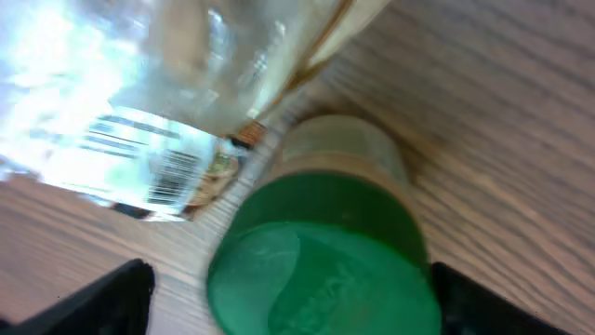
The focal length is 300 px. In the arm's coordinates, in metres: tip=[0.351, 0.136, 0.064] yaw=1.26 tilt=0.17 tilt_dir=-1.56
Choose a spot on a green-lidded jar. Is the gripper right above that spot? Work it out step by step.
Green-lidded jar: at (319, 270)
Spot straight below the gripper: (294, 277)
Offset right in the image ≈ 0.008 m
Offset up in the image ≈ 0.017 m
Image right, in the arm's axes = (cos(yaw), sin(yaw)) = (cos(1.26), sin(1.26)) = (0.306, 0.952)
Image up, in the arm's axes = (-sin(yaw), cos(yaw)) = (-0.952, 0.306)
Move = offset right × image right + offset up × image up = 0.008 × (0.306, 0.952) + 0.017 × (-0.952, 0.306) = (-0.014, 0.013) m
New position = tip + move = (0.351, 0.136) + (-0.014, 0.013) = (0.337, 0.149) m
Length of the move = √((-0.014)² + 0.013²) = 0.019 m
Lined up (within 0.02 m)? 0.019 < 0.02, so yes
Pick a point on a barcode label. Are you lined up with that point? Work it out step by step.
Barcode label: at (177, 176)
Spot straight below the gripper: (294, 277)
Offset right in the image ≈ -0.051 m
Offset up in the image ≈ 0.016 m
Image right, in the arm's axes = (cos(yaw), sin(yaw)) = (cos(1.26), sin(1.26)) = (0.306, 0.952)
Image up, in the arm's axes = (-sin(yaw), cos(yaw)) = (-0.952, 0.306)
Move = offset right × image right + offset up × image up = -0.051 × (0.306, 0.952) + 0.016 × (-0.952, 0.306) = (-0.031, -0.044) m
New position = tip + move = (0.351, 0.136) + (-0.031, -0.044) = (0.320, 0.092) m
Length of the move = √((-0.031)² + (-0.044)²) = 0.054 m
Lined up (within 0.02 m)? 0.054 ≥ 0.02, so no
